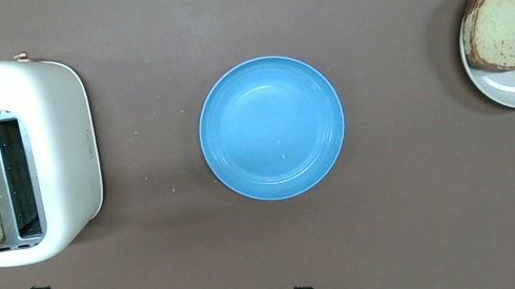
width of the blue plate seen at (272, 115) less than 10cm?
no
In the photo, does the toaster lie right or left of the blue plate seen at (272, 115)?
left
